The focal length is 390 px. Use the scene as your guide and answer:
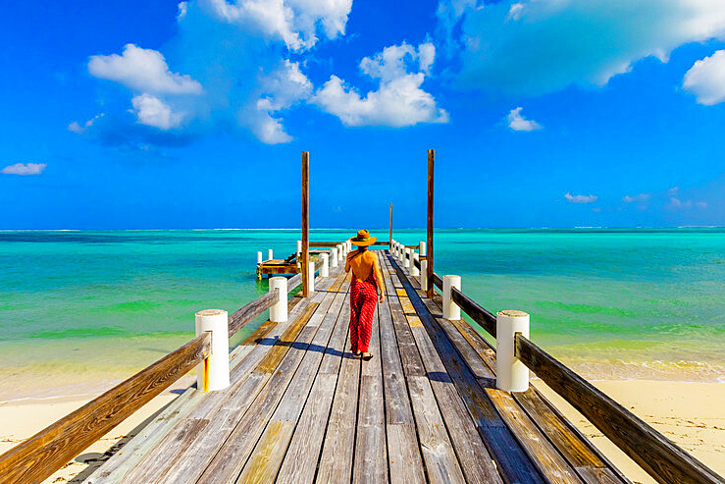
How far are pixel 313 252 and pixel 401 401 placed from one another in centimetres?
2349

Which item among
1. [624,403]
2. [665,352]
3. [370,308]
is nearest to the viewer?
[370,308]

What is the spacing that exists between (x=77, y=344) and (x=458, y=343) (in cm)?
1223

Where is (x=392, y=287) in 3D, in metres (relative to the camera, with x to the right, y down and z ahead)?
(1.05, 1.61, 13.58)

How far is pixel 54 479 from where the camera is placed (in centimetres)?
451

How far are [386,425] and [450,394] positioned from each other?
3.62 ft

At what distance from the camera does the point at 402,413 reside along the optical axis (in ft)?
13.8

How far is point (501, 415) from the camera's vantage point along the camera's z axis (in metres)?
4.12

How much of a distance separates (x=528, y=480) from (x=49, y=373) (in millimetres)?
11331

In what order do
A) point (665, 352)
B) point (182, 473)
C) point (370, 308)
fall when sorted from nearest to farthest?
point (182, 473)
point (370, 308)
point (665, 352)

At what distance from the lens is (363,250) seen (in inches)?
239

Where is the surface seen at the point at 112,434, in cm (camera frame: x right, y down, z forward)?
(-375, 290, 582)

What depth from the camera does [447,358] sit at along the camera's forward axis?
5.95m

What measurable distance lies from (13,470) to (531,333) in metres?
14.0

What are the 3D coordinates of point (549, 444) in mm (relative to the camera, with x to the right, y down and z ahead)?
(1687, 1833, 3543)

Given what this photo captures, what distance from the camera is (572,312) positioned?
1706 centimetres

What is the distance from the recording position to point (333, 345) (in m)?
6.72

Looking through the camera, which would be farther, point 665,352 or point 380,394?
point 665,352

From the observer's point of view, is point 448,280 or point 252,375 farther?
point 448,280

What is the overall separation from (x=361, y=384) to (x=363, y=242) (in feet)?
6.89

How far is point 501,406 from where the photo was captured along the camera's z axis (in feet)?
14.2

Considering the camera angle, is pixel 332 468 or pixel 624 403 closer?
pixel 332 468

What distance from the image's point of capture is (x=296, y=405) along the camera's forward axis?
4396 millimetres
